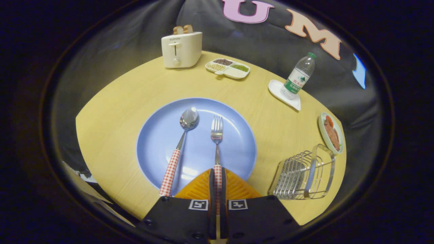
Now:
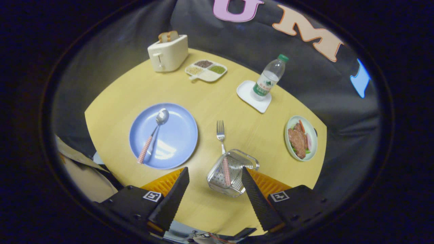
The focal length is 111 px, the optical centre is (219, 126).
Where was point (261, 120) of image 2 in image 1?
[299, 119]
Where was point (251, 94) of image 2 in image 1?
[282, 92]
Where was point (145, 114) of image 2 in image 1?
[162, 112]
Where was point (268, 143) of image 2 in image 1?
[312, 141]
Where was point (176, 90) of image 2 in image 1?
[199, 86]
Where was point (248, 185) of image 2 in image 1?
on the gripper
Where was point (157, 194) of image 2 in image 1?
on the gripper
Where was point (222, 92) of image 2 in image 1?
[254, 90]
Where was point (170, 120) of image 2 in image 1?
[201, 121]
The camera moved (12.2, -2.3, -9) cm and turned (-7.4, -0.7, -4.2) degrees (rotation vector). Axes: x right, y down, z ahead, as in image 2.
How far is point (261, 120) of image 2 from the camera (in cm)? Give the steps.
Match in image 1: (299, 119)
Lens distortion: too large to triangulate
Estimated depth ≈ 37.8 cm
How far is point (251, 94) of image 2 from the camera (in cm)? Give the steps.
Match in image 1: (282, 92)
Lens distortion: too large to triangulate
Estimated depth ≈ 41.4 cm
